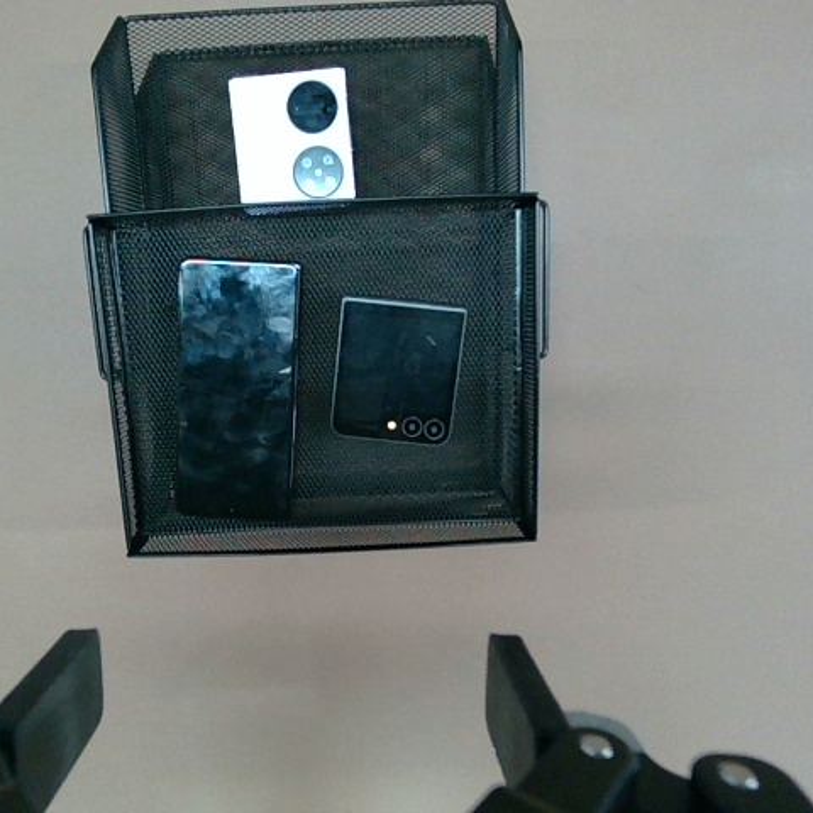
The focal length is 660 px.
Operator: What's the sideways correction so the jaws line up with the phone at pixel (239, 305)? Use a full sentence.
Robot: To line the gripper up with the phone at pixel (239, 305), it needs to move 4.7 centimetres left.
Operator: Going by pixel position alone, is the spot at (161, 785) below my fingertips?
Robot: Yes.
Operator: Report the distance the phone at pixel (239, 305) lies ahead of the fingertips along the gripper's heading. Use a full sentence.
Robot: Along where the gripper points, the separation between its tips and the phone at pixel (239, 305) is 23.2 centimetres.
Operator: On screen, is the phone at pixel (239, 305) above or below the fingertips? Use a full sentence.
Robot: The phone at pixel (239, 305) appears above the fingertips in the shot.
